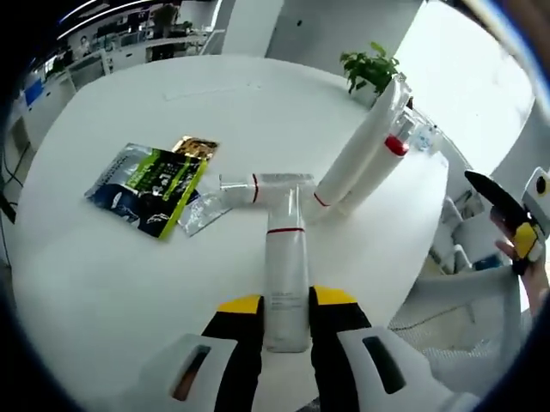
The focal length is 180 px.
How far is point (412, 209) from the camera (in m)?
0.335
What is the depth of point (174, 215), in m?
0.178
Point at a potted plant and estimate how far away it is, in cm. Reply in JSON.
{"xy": [369, 73], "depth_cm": 59.0}
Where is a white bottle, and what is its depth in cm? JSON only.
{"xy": [287, 279], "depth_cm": 10.2}
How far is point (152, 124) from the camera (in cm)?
25.1
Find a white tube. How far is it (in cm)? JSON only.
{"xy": [392, 152], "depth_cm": 16.1}
